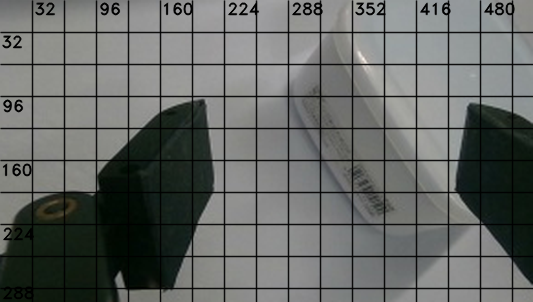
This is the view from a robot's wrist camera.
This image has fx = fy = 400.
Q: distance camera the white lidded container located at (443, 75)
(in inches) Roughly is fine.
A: It's about 7 inches away.
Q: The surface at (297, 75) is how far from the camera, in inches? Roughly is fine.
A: The surface at (297, 75) sits about 8 inches away.
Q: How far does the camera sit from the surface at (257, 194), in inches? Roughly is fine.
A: Somewhere near 7 inches.
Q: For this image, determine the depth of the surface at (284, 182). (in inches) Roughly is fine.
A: The camera is 8 inches from the surface at (284, 182).
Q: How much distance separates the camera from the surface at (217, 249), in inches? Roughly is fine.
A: Around 7 inches.
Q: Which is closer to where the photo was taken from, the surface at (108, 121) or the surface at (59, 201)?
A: The surface at (59, 201), I think.
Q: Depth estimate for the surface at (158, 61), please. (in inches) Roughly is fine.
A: It's 8 inches away.
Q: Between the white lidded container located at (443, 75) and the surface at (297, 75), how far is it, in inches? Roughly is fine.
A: ~3 inches
